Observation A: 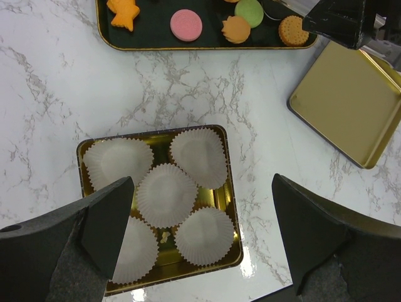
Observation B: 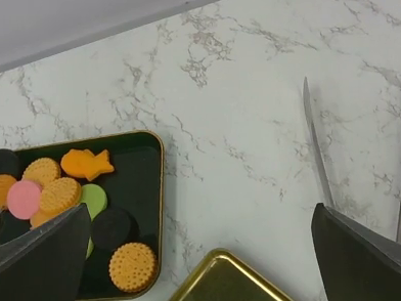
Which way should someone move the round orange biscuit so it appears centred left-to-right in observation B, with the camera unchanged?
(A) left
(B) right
B
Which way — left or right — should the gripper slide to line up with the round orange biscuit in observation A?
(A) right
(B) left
A
